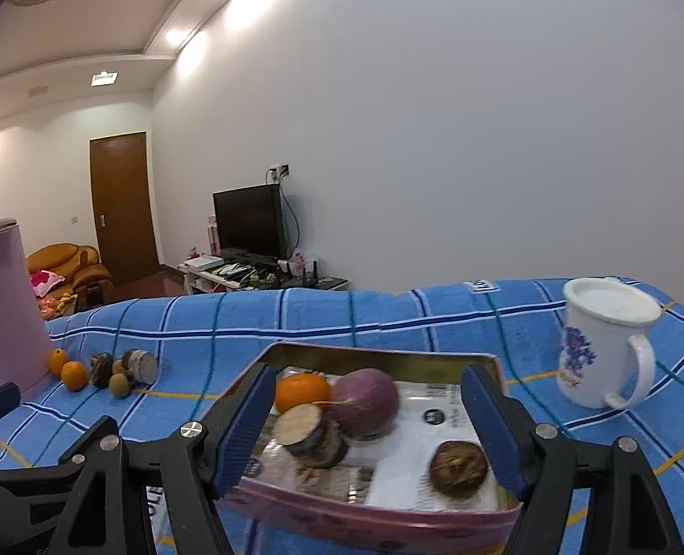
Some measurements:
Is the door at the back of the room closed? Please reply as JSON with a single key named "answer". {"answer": "yes"}
What's the z-distance of the white mug at column 605, row 342 from the camera in centimetres? Roughly is fine. Just the number. 17
the depth at the surface at column 425, row 177 in centimetres? Roughly is fine. Just the number. 123
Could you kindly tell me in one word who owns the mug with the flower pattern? Unknown
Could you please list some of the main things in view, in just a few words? Mug, tin, television, door, sofa, tablecloth
The surface at column 434, row 136 is how far from the camera in centimetres? Roughly is fine. Just the number. 115
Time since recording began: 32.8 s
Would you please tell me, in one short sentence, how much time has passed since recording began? 32.8 s have passed since recording began.
